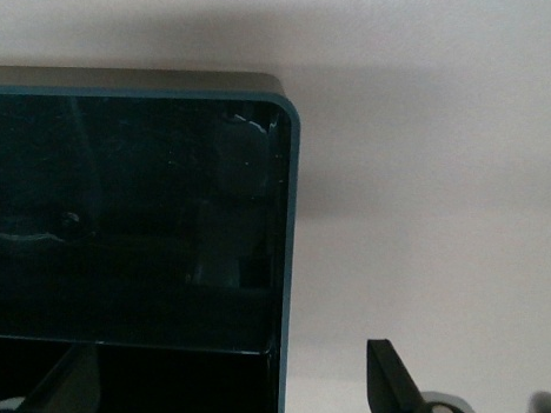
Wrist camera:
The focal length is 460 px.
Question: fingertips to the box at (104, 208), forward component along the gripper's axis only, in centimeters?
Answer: 16.6 cm

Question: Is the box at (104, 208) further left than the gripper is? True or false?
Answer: True

